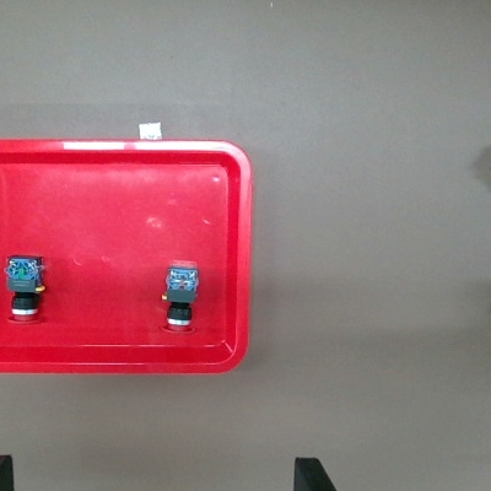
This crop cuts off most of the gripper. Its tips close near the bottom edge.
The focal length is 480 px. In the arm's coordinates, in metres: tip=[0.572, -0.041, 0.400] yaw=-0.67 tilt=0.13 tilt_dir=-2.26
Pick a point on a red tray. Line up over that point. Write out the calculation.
Red tray: at (109, 211)
Where the gripper would land: (176, 267)
Gap right in the image ~ -0.077 m
Gap up in the image ~ 0.063 m
Image right, in the arm's axes = (cos(yaw), sin(yaw)) = (cos(-0.67), sin(-0.67)) = (0.784, -0.621)
Image up, in the arm's axes = (-sin(yaw), cos(yaw)) = (0.621, 0.784)
Move = gap right * image right + gap up * image up = -0.077 * (0.784, -0.621) + 0.063 * (0.621, 0.784) = (-0.021, 0.097) m
New position = tip + move = (0.572, -0.041) + (-0.021, 0.097) = (0.551, 0.056) m
Length of the move = sqrt((-0.021)**2 + 0.097**2) = 0.099 m
Lined up to begin with (within 0.02 m)? 0.099 >= 0.02, so no
